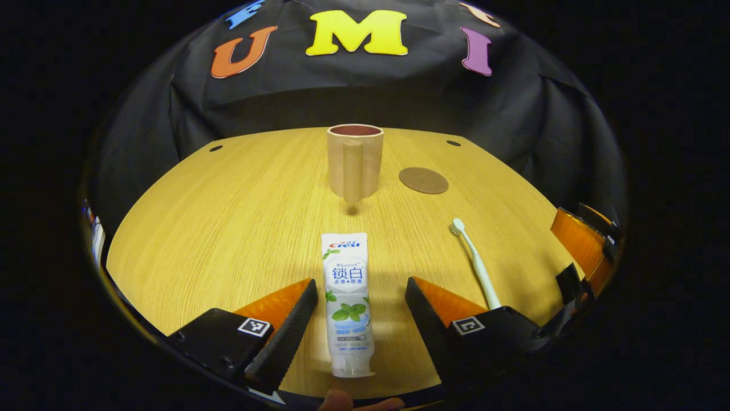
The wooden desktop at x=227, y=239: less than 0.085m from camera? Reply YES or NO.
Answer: NO
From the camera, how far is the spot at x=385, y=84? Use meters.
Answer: 0.474m
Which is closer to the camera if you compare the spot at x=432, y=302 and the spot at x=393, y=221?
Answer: the spot at x=432, y=302
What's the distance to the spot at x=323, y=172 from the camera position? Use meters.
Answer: 0.315m
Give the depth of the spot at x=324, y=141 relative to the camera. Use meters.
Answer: 0.461m
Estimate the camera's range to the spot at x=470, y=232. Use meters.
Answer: 0.214m
